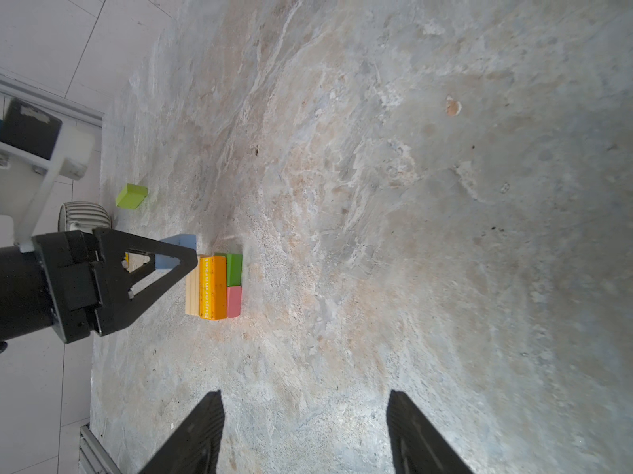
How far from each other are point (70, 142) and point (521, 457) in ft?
1.05

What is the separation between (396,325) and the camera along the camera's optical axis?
0.17 meters

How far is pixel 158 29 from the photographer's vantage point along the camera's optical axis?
477 mm

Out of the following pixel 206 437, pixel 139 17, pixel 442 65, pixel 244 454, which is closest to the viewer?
pixel 206 437

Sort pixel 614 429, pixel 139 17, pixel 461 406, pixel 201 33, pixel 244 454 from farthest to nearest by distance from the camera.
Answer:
pixel 139 17 > pixel 201 33 > pixel 244 454 > pixel 461 406 > pixel 614 429

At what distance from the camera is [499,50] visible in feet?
0.51

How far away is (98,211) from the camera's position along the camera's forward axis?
0.54m

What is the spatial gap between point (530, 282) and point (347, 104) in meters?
0.16

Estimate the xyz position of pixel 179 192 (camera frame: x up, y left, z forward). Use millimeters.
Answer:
(57, 197, 374)

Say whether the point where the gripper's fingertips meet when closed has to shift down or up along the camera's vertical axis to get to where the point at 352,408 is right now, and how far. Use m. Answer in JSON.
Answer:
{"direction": "down", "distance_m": 0.057}

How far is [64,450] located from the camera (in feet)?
1.86

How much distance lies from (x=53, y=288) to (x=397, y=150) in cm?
22.9

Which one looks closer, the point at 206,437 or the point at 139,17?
the point at 206,437

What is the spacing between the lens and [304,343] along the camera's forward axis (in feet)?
0.70

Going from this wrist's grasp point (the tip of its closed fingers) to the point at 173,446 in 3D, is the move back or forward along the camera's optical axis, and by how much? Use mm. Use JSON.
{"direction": "back", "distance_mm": 27}

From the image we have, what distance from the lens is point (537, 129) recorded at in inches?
5.54

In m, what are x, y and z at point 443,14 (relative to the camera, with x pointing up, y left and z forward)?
(0.125, -0.076, 0.175)

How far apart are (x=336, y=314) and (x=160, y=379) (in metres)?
0.32

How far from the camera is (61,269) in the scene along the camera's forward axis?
15.3 cm

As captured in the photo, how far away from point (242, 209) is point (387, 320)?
18.2cm

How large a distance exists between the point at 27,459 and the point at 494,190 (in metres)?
0.95

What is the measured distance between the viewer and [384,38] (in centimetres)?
19.8

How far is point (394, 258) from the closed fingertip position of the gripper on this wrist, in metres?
0.11

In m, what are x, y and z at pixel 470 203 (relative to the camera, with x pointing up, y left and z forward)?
(0.017, -0.085, 0.154)

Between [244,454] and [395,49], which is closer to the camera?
[395,49]

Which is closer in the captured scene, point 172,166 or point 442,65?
point 442,65

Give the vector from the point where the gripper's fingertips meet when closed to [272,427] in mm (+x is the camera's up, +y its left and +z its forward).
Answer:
(-102, 34, 135)
